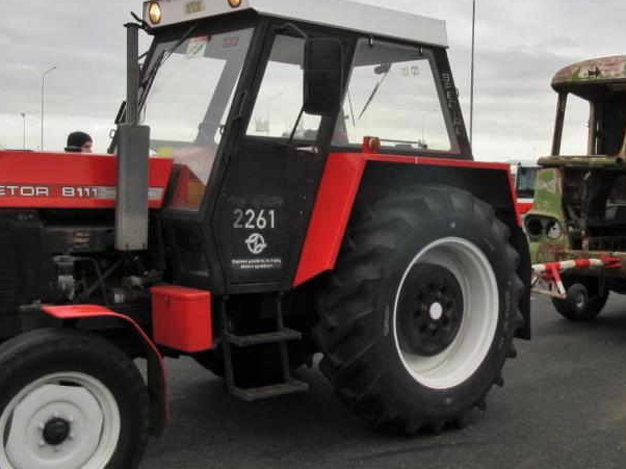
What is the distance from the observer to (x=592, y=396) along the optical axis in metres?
6.02

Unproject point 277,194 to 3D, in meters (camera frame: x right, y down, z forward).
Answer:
(-0.19, -0.21, 4.67)

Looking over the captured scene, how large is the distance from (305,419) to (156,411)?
58.0 inches

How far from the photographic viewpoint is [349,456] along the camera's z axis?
4.76 meters

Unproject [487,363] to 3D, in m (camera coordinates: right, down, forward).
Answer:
(1.08, 0.80, 5.28)

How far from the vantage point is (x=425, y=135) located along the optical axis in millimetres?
5341

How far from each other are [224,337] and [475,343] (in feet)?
5.50

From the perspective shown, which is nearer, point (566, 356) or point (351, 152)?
point (351, 152)

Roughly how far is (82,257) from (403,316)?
182 cm

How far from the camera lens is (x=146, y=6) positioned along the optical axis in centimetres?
518

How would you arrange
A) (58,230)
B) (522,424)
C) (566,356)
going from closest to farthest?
(58,230)
(522,424)
(566,356)

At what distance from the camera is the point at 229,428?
5.27 m

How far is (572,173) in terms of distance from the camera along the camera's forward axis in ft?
29.0

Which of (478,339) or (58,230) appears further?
(478,339)

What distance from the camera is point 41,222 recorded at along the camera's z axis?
4.36m

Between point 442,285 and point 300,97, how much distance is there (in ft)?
4.72

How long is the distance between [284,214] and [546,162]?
490cm

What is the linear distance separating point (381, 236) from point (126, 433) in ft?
5.51

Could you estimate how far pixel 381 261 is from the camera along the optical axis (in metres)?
4.66

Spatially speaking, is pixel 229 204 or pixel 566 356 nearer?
pixel 229 204

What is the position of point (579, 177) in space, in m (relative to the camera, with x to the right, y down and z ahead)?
(2.77, -0.59, 8.81)

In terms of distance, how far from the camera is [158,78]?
5.06m

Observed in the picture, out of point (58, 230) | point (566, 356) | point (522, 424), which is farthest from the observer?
point (566, 356)
